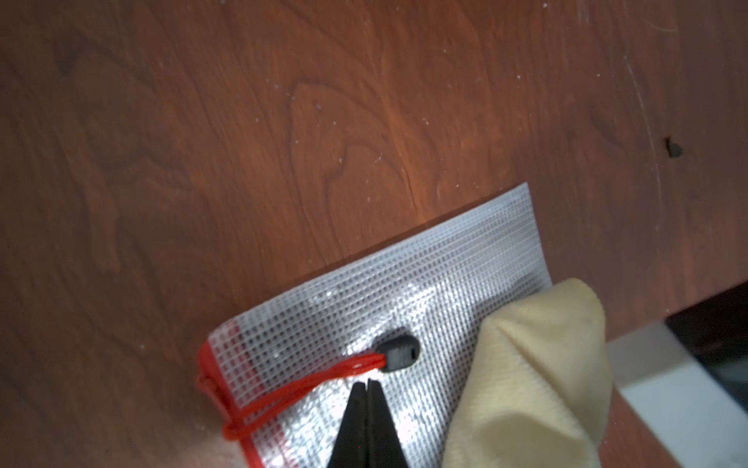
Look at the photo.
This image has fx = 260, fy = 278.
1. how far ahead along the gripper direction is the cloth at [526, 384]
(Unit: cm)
1.5cm
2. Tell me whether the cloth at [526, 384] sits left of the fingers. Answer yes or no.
no
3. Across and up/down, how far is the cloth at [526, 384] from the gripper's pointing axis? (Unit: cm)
7.0cm right, 2.1cm down
